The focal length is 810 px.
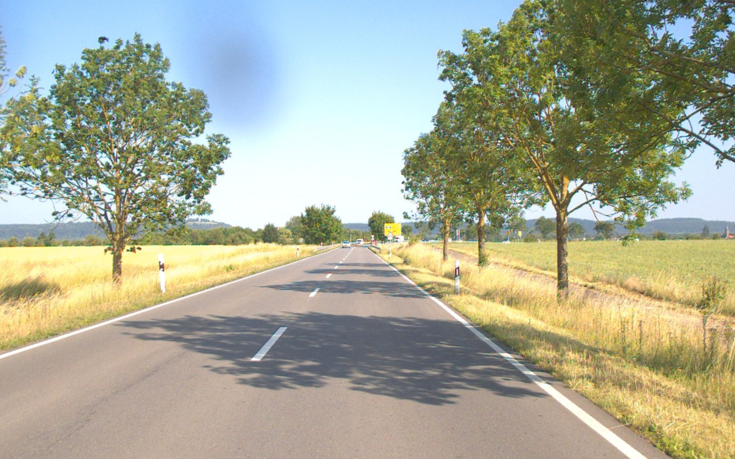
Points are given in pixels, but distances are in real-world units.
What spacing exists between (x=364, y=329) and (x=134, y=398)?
664 cm

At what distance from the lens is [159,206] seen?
99.9 feet

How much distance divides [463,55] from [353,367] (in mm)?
13123

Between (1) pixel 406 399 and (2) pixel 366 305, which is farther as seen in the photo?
(2) pixel 366 305

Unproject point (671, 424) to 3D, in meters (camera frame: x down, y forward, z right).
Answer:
(1.54, 6.60, 2.51)

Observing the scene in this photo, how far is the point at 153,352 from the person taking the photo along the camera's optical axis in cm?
1109

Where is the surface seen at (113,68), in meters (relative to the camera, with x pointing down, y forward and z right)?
(-5.19, 27.51, -8.61)

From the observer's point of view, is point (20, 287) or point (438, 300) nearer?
point (438, 300)

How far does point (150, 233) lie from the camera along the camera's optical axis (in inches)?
1003

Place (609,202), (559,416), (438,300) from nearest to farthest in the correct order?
(559,416)
(438,300)
(609,202)

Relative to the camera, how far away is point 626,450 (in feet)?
19.3

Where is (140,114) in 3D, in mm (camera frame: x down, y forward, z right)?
(-3396, 25170, -7060)

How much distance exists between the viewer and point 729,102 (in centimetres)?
991

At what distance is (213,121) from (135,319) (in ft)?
44.5

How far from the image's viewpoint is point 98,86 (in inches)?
1013

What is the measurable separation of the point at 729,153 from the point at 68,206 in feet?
70.1

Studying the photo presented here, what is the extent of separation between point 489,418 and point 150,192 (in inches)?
787

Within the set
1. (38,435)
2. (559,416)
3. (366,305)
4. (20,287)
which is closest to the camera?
(38,435)

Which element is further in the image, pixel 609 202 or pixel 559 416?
pixel 609 202

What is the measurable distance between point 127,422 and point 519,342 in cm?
694

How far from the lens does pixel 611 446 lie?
19.6ft

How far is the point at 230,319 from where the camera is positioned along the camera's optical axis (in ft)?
52.0

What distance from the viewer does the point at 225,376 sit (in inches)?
359
